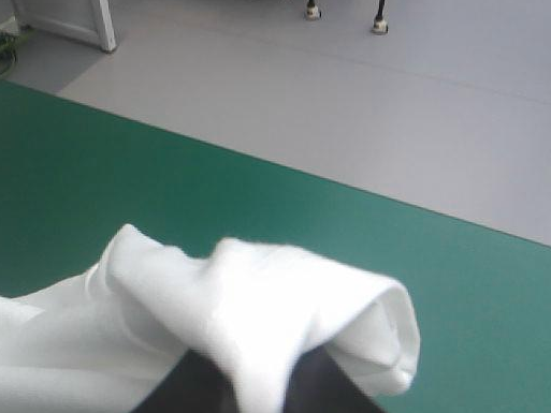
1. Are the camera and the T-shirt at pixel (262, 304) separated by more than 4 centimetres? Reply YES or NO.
YES.
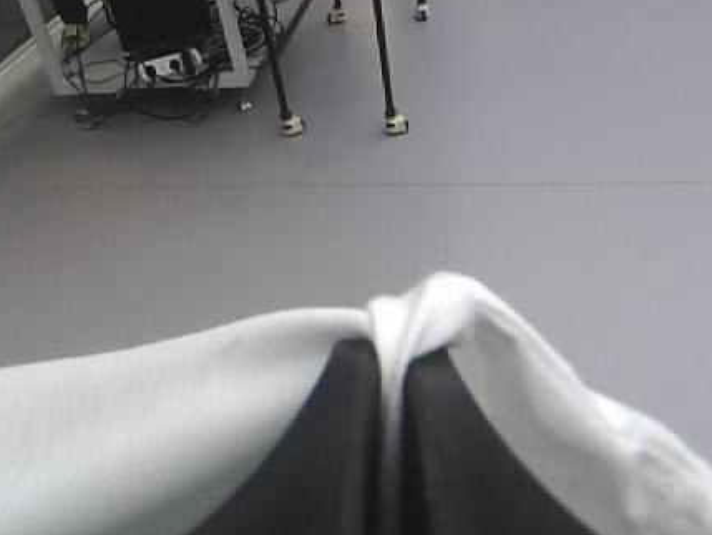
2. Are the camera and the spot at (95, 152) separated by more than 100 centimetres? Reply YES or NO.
YES.
